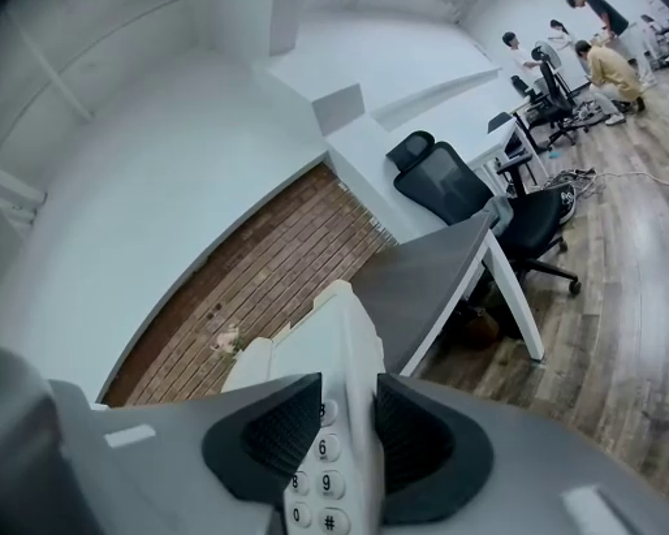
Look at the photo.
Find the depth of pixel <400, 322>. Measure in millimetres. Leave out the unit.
479

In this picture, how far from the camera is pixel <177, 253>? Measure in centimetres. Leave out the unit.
89

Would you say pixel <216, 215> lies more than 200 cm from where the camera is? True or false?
false

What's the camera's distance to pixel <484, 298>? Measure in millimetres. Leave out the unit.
1223

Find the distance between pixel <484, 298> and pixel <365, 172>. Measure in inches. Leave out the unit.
49

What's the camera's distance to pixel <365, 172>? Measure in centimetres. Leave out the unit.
115

